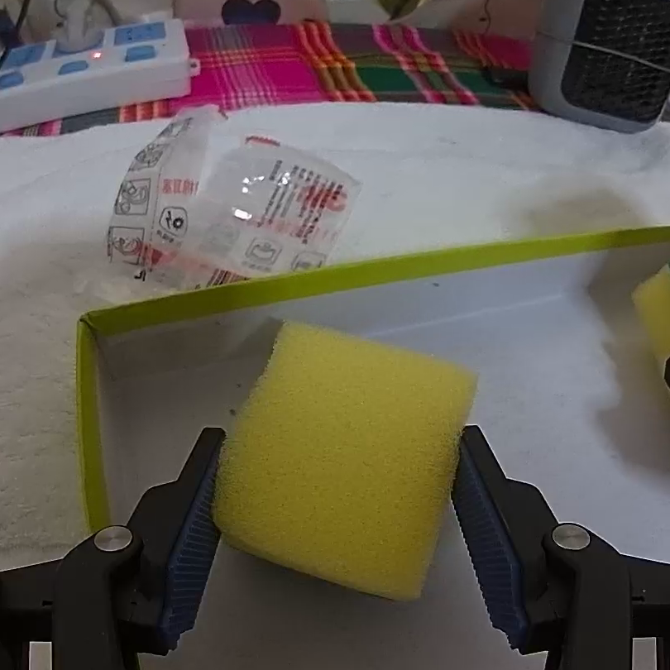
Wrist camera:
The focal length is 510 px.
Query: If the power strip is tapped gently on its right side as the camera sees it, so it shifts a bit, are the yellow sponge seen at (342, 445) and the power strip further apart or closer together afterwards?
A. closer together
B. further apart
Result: B.
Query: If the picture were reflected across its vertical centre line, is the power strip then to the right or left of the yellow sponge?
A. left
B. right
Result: B.
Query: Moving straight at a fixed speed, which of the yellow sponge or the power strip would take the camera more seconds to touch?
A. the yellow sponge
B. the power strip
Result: B.
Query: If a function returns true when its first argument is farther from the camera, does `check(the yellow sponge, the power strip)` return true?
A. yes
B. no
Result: B.
